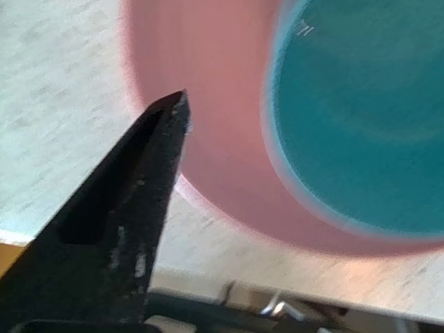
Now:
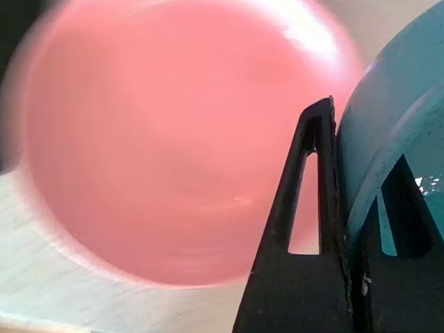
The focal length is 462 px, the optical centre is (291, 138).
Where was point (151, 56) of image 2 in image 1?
out of view
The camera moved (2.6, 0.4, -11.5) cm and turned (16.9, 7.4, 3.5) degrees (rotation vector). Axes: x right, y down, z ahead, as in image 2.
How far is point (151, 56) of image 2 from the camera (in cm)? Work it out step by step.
In image 1: out of view, so can't triangulate
Estimated depth ≈ 27.9 cm
